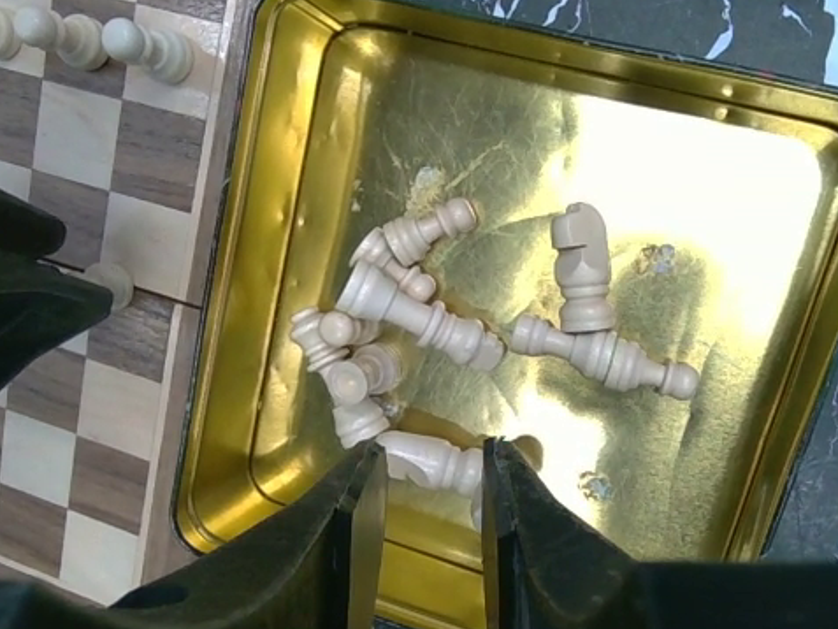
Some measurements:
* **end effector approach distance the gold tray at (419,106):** 14cm
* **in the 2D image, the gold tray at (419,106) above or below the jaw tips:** above
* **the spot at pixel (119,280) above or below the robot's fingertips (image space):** above
